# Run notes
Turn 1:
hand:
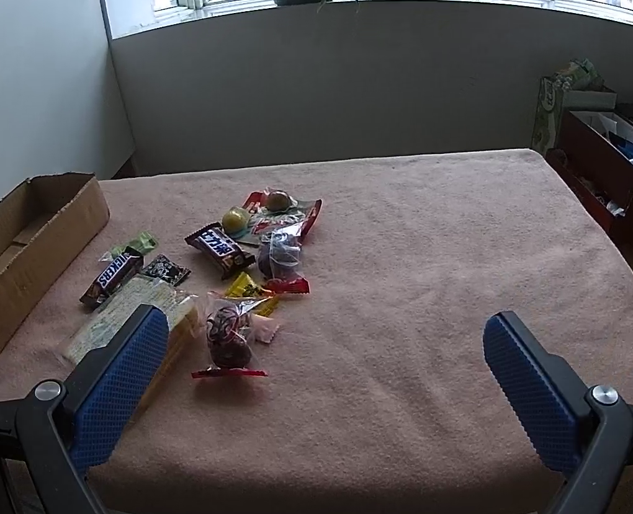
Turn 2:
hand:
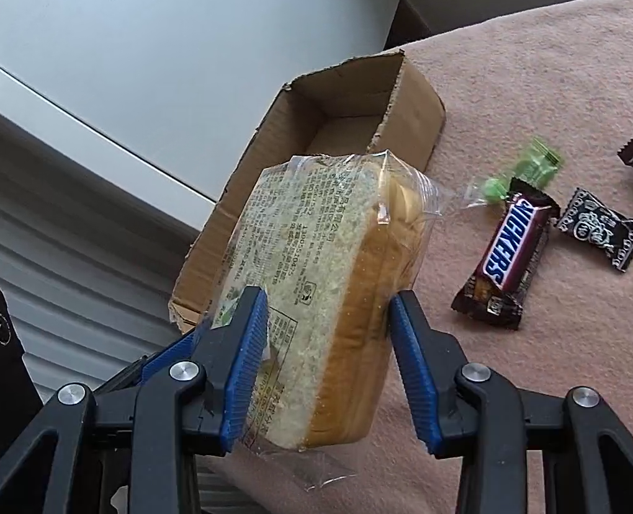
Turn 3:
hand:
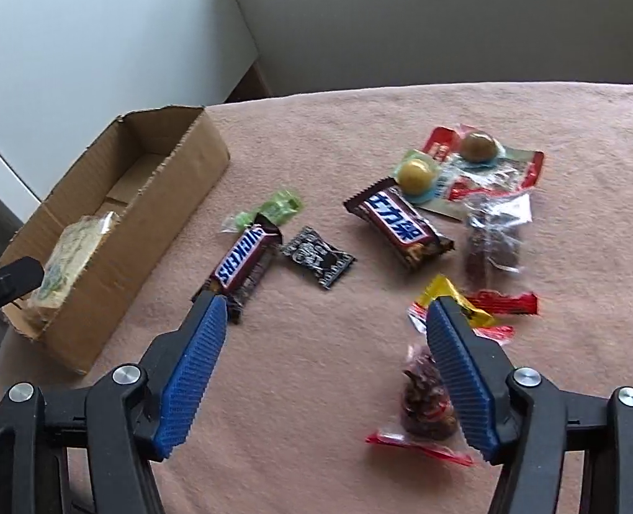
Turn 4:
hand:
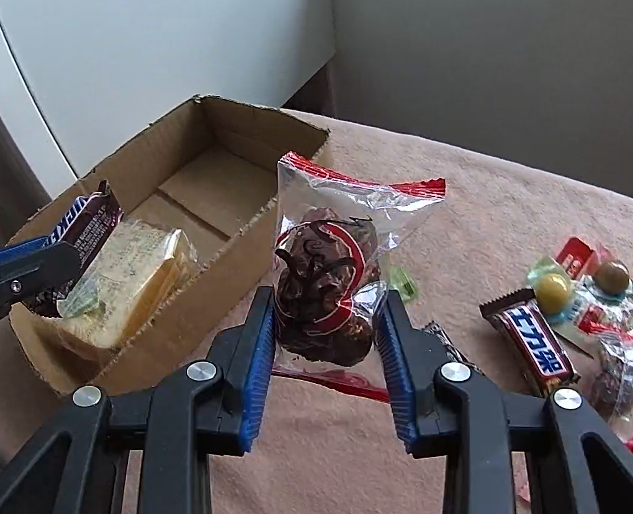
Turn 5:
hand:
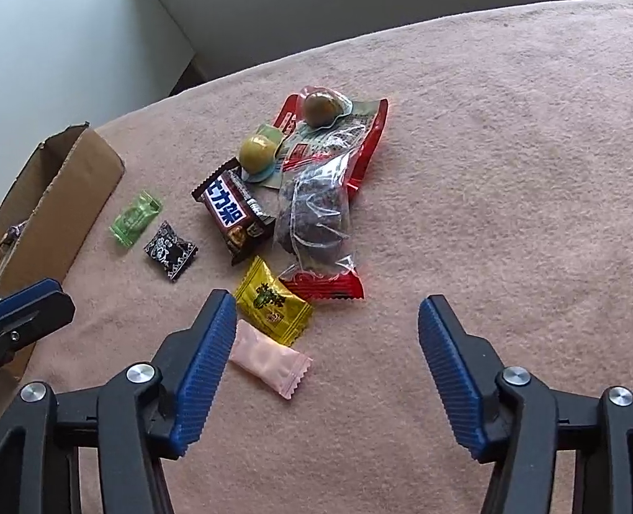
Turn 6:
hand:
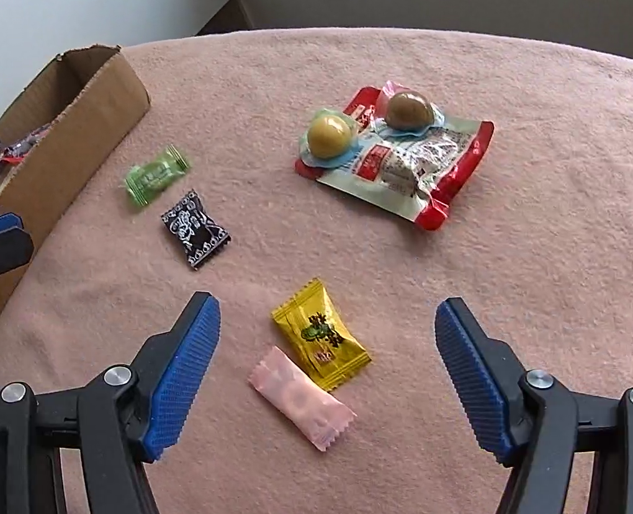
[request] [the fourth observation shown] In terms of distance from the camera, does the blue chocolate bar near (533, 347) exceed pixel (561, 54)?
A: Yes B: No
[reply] B
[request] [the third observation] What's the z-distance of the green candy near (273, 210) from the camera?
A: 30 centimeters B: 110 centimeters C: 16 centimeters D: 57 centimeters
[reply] A
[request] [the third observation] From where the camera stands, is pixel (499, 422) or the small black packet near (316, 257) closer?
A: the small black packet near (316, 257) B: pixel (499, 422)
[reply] B
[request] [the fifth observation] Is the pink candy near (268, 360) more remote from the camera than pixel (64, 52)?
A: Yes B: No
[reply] B
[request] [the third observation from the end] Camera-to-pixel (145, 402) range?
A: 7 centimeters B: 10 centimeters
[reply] A
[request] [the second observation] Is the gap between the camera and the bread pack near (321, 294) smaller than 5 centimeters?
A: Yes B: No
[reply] B
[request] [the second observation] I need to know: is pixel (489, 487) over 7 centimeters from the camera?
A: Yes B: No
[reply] B
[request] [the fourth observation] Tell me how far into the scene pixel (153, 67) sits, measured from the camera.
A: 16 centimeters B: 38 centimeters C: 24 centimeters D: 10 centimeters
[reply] B
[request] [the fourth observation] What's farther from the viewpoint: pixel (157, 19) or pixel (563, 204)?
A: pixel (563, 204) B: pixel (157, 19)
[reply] B
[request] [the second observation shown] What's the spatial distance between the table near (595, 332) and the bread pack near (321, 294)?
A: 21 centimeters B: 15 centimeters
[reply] B
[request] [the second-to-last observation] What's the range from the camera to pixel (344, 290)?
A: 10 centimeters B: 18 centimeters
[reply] B
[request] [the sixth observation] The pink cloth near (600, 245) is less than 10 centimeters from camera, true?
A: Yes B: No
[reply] B
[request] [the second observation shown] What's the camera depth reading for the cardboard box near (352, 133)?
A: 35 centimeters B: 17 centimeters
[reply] A
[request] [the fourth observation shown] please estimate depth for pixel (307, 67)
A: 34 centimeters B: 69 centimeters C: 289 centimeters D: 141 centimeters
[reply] B
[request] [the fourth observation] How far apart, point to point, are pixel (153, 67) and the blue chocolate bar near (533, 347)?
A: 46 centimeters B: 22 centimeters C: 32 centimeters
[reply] A
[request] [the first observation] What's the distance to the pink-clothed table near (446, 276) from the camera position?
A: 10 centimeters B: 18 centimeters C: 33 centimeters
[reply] C
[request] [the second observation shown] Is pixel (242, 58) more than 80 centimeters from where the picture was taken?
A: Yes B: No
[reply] B
